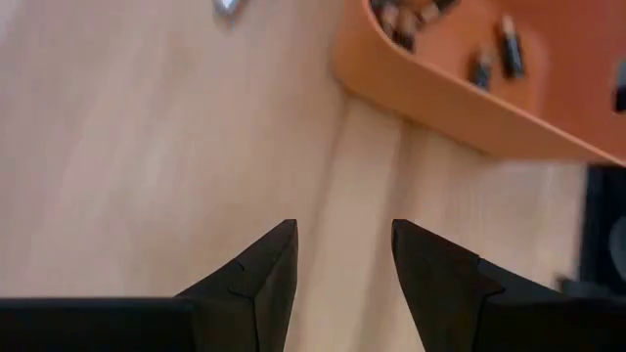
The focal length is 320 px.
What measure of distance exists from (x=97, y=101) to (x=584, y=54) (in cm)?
34.7

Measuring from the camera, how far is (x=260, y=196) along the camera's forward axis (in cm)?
19.8

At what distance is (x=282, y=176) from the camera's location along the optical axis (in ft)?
0.666

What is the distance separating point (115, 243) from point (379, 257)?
16.1cm

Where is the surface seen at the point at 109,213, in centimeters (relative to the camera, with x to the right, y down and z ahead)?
(-11.2, 1.9, 17.1)

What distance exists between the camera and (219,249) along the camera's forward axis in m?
0.188

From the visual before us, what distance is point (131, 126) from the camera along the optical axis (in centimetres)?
17.8

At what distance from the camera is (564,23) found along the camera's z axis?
0.812 feet

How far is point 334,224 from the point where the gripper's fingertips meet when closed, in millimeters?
102

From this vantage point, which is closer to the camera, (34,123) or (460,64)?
(34,123)

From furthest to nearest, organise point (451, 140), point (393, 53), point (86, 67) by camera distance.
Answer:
point (451, 140) → point (86, 67) → point (393, 53)

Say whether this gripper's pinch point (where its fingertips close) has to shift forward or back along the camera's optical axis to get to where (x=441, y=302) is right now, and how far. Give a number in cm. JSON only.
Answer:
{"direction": "back", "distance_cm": 3.7}

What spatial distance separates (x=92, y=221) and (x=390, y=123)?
19.5 cm

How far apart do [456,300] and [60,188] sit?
7.60 inches

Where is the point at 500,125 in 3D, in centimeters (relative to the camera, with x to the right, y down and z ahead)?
(10.6, -3.1, 18.0)

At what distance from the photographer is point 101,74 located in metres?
0.176

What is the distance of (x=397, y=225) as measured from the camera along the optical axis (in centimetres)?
10.2

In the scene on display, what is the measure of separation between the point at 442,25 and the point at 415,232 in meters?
0.218

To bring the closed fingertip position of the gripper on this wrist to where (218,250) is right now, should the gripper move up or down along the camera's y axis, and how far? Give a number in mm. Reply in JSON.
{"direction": "down", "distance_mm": 23}

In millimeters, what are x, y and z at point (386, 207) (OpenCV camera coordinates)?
(50, 20, 224)

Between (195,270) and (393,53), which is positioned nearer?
(393,53)

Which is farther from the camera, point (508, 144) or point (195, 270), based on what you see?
point (508, 144)

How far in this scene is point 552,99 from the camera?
267 millimetres

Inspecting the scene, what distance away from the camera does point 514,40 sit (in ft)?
0.837

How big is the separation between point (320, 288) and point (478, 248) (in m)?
0.131

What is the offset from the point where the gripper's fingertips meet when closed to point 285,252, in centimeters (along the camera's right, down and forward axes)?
(-1.8, 0.0, -2.6)

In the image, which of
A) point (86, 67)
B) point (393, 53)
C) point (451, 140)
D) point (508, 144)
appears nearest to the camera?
point (393, 53)
